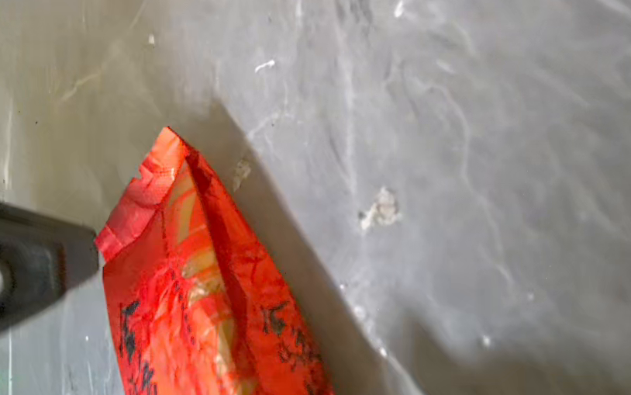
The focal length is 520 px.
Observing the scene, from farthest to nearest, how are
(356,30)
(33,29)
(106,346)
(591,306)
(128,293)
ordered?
(33,29) > (106,346) > (128,293) > (356,30) > (591,306)

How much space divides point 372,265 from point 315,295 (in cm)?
1.8

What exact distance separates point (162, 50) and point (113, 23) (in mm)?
35

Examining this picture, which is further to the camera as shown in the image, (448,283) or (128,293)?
(128,293)

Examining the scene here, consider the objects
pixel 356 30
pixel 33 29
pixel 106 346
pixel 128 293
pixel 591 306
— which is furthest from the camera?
pixel 33 29

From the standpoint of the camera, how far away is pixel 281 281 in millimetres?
136

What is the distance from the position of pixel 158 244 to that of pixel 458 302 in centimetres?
7.7

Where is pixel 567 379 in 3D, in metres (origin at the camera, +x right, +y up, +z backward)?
(0.042, -0.029, -0.105)

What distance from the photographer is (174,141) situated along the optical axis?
5.85 inches

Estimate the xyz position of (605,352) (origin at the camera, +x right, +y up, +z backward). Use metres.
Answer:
(0.047, -0.023, -0.102)

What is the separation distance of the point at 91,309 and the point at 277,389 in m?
0.112

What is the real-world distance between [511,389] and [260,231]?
0.066 meters

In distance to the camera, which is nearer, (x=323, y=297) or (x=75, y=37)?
(x=323, y=297)

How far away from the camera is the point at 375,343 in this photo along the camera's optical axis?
0.126m

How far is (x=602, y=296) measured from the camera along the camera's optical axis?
102 millimetres

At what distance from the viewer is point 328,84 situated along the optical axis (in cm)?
13.2

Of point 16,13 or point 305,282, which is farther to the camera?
point 16,13

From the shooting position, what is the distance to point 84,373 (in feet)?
0.658

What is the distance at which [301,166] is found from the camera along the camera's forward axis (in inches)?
5.39

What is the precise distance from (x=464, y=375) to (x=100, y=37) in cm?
16.5

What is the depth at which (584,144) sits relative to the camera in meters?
0.102

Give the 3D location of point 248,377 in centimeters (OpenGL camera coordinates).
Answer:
(-1.6, -3.6, -11.9)

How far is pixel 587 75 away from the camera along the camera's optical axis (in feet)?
0.332
